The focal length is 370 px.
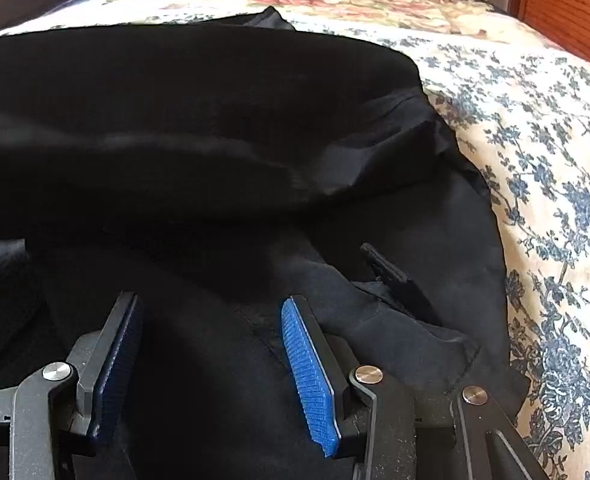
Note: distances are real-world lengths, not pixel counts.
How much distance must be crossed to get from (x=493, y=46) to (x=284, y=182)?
2.096ft

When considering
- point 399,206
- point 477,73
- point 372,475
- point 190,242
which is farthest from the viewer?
point 477,73

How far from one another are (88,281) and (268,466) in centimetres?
9.3

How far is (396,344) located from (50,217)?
137mm

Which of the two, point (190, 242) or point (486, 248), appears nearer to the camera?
point (190, 242)

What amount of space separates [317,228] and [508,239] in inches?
5.42

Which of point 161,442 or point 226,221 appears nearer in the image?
point 161,442

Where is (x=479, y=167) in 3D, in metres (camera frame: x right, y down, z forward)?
(0.153, -0.053, 0.272)

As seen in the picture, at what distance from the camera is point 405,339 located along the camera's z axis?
4.71 inches

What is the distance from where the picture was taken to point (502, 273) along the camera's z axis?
0.165 meters

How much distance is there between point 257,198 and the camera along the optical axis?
0.160 m

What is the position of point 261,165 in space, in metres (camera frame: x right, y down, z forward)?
(-0.015, -0.033, 0.164)

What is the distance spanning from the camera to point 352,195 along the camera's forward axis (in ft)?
0.641

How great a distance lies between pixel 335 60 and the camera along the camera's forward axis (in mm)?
252

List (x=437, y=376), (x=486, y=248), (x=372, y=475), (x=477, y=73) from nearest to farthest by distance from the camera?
(x=372, y=475), (x=437, y=376), (x=486, y=248), (x=477, y=73)

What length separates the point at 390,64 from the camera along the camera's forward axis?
0.936ft

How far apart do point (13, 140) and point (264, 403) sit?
12.9 centimetres

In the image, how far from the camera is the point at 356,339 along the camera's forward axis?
0.390ft

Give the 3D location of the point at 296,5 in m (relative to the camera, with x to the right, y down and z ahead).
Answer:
(0.030, -0.537, 0.743)

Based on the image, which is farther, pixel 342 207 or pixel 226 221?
pixel 342 207

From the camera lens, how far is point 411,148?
0.717 feet

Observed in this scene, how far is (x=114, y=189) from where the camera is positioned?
129 mm
